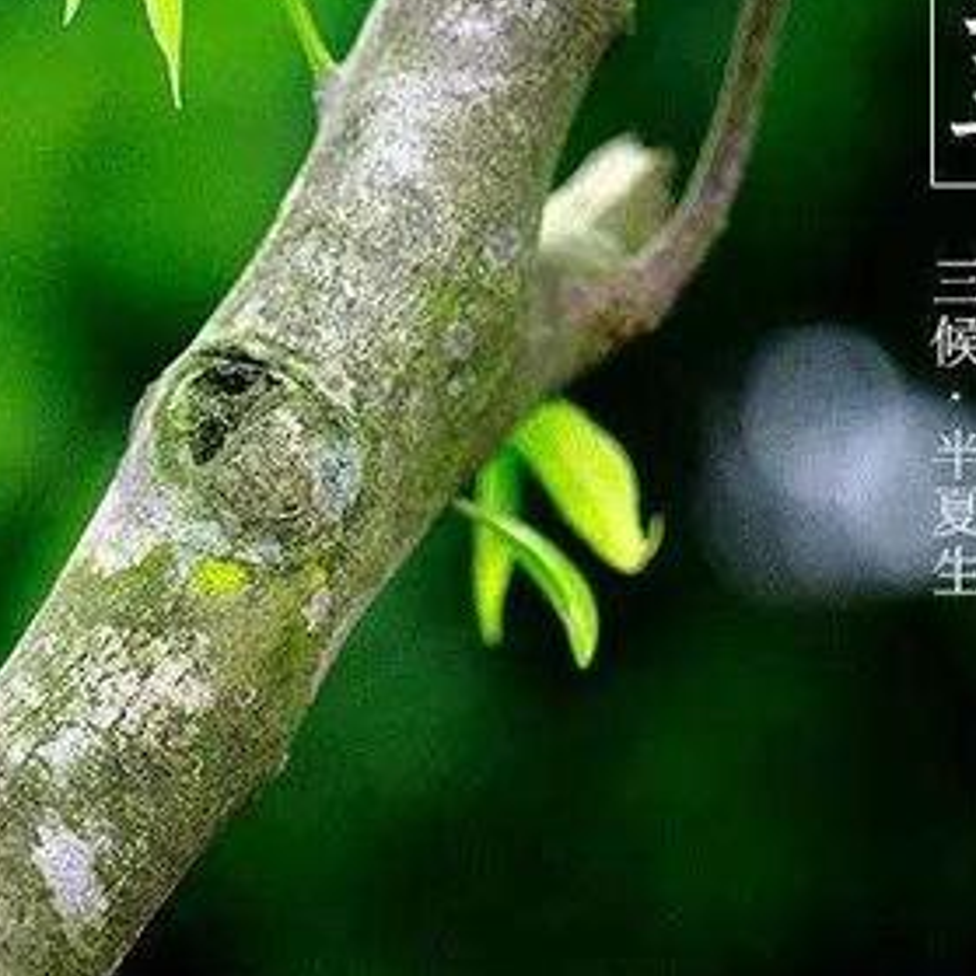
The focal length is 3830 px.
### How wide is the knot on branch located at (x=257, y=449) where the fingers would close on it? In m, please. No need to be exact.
0.02 m

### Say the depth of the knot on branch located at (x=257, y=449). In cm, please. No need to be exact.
37 cm

